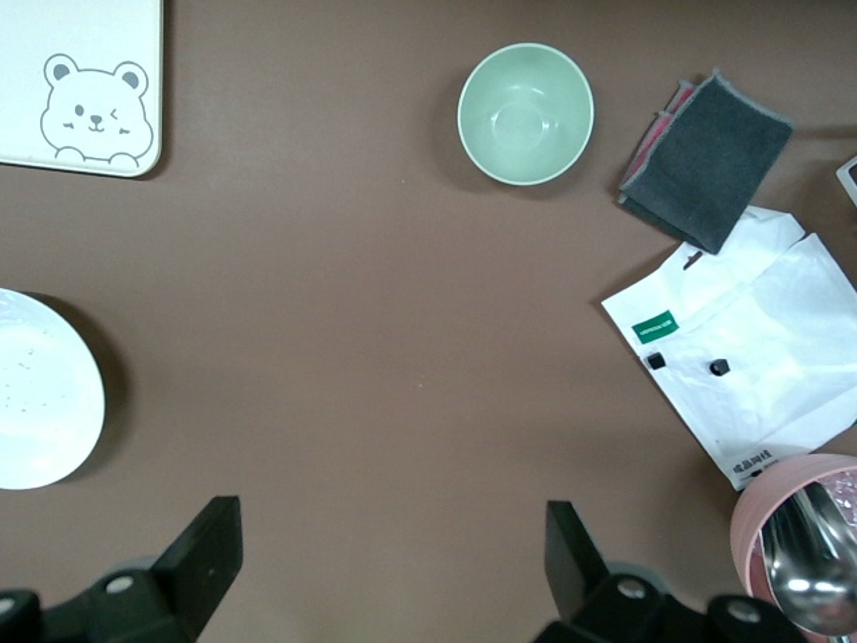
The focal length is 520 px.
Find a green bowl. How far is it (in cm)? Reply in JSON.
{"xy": [525, 103], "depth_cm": 49.6}
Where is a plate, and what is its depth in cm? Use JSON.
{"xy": [51, 389], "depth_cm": 57.5}
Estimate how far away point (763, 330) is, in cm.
53.6
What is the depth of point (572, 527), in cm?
13.0
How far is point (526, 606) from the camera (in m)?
0.610
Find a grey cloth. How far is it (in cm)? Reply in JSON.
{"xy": [703, 170], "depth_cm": 49.8}
